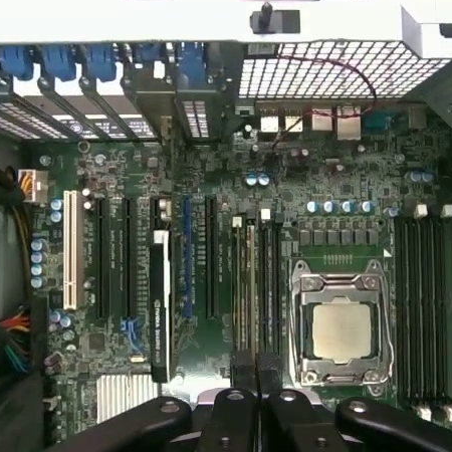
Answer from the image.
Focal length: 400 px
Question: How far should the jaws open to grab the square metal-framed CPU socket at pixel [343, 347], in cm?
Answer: 7cm

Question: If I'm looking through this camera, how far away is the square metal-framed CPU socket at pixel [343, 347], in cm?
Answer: 29cm

